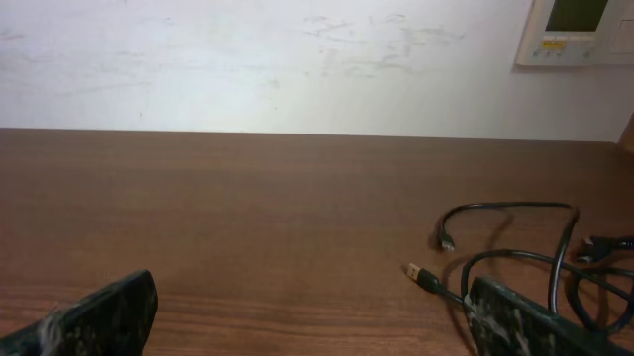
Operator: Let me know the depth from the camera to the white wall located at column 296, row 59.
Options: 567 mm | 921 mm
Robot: 567 mm
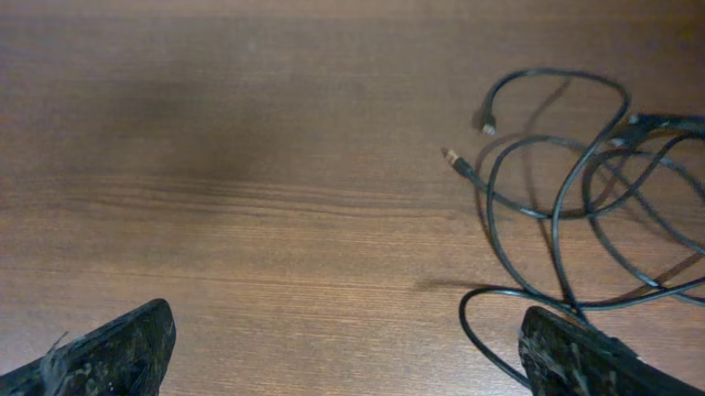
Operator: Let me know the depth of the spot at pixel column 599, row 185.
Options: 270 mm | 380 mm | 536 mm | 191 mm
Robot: 380 mm
